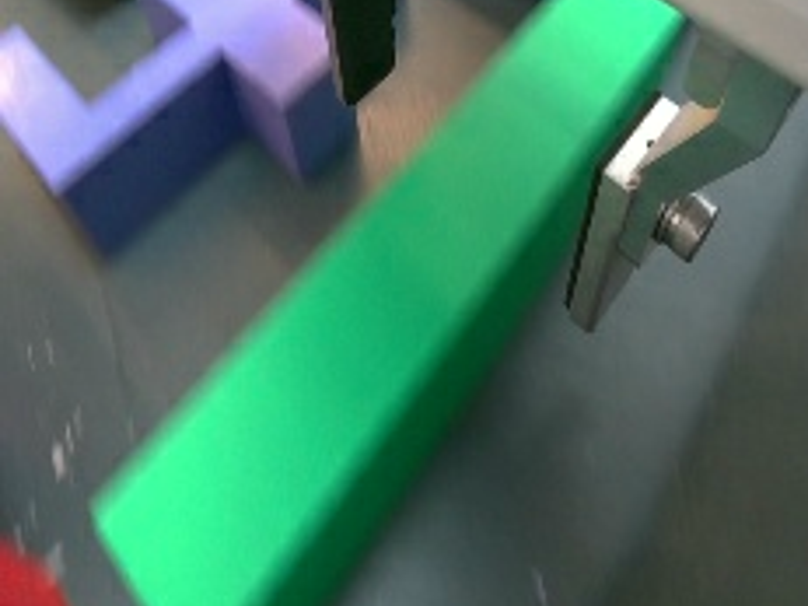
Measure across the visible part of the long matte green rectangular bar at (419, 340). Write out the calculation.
True span ≈ 5.4 cm
Edge pixels: (312, 266), (478, 382)
Apparent span = √((478 − 312)² + (382 − 266)²) = 203 px
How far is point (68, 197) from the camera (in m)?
0.169
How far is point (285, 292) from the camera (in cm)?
18.2
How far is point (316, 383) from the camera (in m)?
0.128
